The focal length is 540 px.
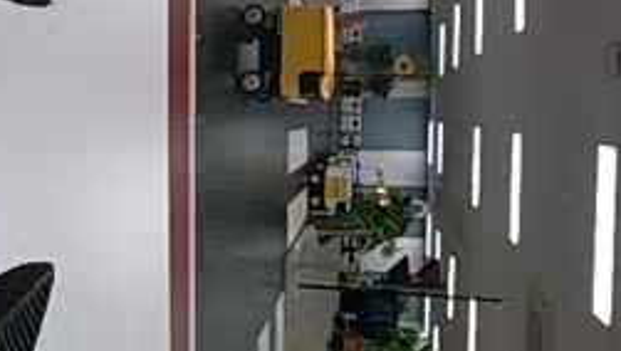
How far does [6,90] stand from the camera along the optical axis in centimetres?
36.7

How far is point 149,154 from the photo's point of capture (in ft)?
2.037

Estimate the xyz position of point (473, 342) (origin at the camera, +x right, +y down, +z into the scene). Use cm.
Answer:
(245.2, 252.2, 862.9)

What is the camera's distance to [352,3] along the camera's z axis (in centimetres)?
1160.3

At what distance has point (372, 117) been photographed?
40.838ft

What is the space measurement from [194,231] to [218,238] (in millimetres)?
567

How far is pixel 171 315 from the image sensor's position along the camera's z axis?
2935 mm

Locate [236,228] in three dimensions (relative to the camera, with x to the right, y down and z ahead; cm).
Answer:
(-60.3, 42.2, 432.3)

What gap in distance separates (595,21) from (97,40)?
14.890 ft

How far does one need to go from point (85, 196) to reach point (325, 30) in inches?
150.81

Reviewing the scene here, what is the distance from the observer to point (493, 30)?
304.51 inches

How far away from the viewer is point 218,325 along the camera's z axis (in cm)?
384.5

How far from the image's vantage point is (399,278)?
266.52 inches

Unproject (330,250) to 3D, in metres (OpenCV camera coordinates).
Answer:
(0.338, 1.385, 10.196)

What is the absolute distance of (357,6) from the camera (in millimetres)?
11656

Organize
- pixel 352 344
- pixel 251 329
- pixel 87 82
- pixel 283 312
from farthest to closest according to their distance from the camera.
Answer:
pixel 352 344 → pixel 283 312 → pixel 251 329 → pixel 87 82

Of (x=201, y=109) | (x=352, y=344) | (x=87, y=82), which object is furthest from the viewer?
(x=352, y=344)

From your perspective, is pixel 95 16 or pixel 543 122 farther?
pixel 543 122

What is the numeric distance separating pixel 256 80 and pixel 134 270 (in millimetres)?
3728

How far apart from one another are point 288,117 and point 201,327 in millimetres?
3778

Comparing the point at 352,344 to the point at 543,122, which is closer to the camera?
the point at 543,122

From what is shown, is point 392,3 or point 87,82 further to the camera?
point 392,3

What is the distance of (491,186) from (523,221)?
1.631 m
